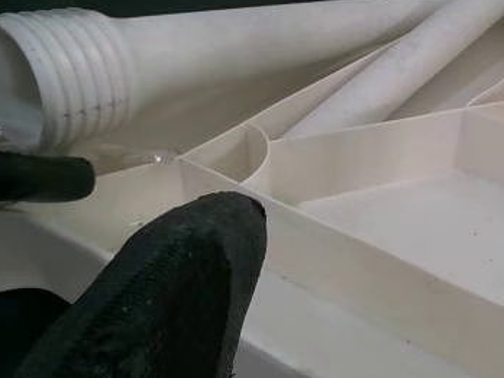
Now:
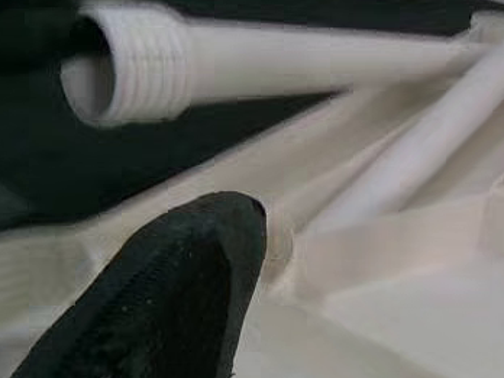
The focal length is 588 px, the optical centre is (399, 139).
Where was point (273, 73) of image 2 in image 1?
moved
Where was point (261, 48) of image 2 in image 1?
moved
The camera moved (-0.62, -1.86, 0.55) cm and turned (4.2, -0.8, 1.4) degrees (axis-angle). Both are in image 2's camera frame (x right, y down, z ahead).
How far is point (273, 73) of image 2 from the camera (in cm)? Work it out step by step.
Match in image 1: it moved, so can't triangulate
Depth by eye: about 26.9 cm
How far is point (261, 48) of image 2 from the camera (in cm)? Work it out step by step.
Match in image 1: it moved, so can't triangulate
Depth by eye: about 26.2 cm
